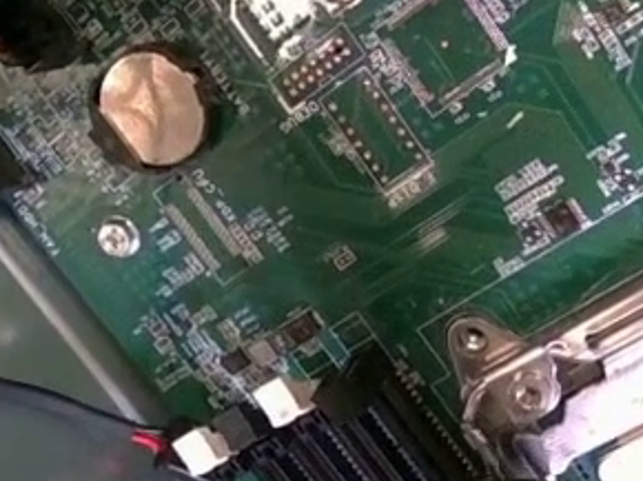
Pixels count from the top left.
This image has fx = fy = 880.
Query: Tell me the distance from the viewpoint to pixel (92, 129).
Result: 16.4 centimeters.
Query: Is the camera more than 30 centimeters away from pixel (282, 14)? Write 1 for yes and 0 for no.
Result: 0
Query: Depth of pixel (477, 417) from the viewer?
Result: 15.9 centimeters.
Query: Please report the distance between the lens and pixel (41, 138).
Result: 17.4 centimeters.
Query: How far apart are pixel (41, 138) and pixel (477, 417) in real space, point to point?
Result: 9.8 centimeters.
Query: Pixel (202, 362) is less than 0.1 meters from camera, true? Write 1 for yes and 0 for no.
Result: 0
